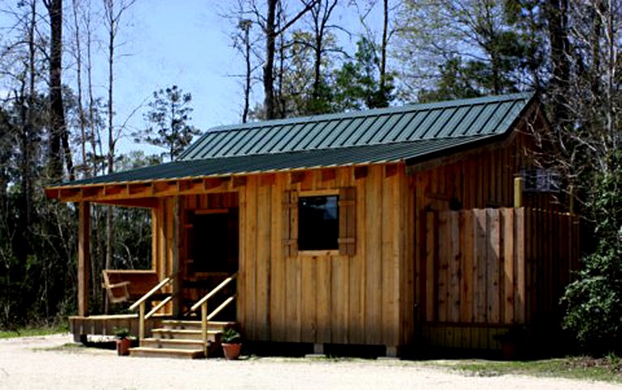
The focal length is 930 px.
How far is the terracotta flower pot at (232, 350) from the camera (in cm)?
1345.3
